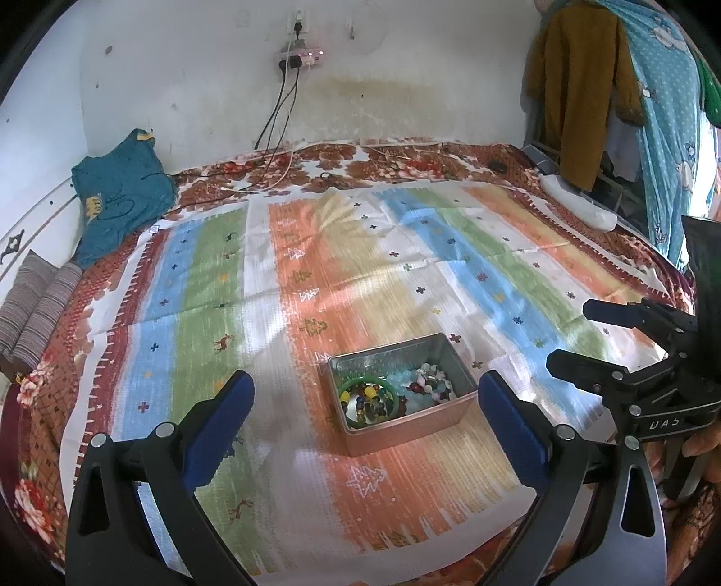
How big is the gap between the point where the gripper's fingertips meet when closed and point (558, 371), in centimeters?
11.4

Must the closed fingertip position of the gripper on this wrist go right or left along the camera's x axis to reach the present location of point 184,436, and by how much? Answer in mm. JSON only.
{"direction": "left", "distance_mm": 55}

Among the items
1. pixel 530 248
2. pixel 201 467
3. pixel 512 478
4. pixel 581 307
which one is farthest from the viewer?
pixel 530 248

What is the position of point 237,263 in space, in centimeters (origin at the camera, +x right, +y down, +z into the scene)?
(-25.6, -6.7, 50.9)

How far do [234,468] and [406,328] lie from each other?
30.6 centimetres

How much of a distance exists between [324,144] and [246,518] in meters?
1.15

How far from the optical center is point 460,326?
41.6 centimetres

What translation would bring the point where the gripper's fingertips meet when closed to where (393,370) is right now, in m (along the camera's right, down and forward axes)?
(0.035, 0.057, 0.208)

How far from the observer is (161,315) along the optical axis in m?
0.40

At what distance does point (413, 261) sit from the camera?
1.709ft

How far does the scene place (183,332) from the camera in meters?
0.37

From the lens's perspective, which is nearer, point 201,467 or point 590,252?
point 201,467

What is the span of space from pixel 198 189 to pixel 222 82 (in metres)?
0.45

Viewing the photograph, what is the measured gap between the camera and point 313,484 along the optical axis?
0.762ft

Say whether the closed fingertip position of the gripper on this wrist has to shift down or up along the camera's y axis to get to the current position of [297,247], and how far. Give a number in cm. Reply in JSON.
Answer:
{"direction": "up", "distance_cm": 13.9}

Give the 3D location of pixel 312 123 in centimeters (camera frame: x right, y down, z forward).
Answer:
(-21.3, -69.6, 93.7)

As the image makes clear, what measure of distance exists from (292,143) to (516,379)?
3.606ft

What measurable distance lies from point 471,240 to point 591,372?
55.3 centimetres

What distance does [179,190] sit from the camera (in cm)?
77.4

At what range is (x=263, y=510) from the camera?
20.3cm

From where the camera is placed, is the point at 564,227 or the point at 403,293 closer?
the point at 403,293

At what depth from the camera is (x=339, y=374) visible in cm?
30.8

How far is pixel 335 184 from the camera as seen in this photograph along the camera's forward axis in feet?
2.77

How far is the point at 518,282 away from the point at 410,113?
3.011ft

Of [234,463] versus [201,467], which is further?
[234,463]

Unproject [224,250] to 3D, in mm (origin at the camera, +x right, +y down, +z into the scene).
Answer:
(-310, -103, 545)

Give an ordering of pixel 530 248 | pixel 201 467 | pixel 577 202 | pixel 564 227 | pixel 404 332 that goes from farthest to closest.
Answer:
1. pixel 577 202
2. pixel 564 227
3. pixel 530 248
4. pixel 404 332
5. pixel 201 467
